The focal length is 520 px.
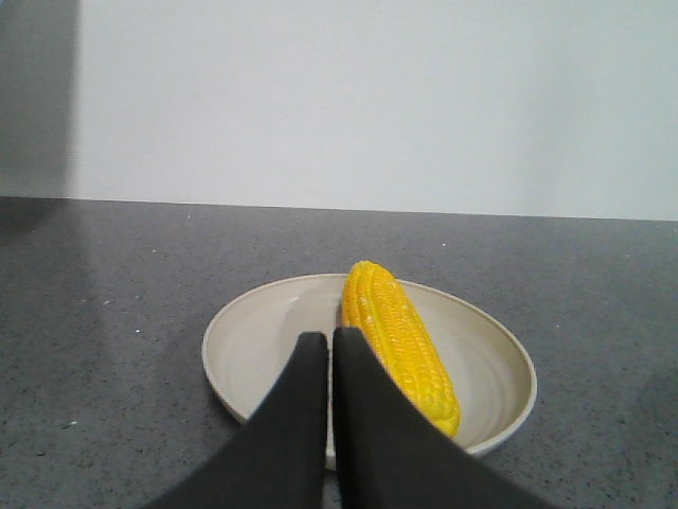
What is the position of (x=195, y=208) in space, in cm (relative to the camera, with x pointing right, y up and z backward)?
(-15.8, 3.0, -64.6)

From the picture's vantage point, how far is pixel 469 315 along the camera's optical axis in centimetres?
38.8

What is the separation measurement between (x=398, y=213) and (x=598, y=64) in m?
0.30

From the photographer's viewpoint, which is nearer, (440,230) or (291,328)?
(291,328)

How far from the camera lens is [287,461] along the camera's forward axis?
0.06 m

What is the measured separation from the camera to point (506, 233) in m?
0.62

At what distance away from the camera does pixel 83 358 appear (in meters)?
0.34

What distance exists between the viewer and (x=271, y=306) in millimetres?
390

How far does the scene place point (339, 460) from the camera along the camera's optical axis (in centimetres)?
8.8

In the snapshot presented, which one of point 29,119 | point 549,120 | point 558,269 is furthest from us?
point 549,120

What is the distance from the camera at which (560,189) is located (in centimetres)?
70.5

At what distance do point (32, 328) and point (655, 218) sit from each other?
0.75 metres

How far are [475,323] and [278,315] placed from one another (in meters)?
0.14

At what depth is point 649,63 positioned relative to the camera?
65.3 cm

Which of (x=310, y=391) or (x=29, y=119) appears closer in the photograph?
(x=310, y=391)

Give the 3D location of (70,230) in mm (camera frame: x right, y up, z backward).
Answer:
(-262, 2, -549)

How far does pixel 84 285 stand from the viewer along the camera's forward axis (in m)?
0.44

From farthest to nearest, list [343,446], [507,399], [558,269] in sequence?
[558,269]
[507,399]
[343,446]

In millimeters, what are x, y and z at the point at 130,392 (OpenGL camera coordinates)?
(-114, -94, -312)

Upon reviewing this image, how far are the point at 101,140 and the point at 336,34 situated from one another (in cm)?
30.5

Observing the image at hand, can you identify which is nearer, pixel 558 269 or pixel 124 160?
pixel 558 269

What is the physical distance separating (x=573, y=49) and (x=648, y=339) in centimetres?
38.6

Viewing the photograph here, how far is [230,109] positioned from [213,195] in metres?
0.11
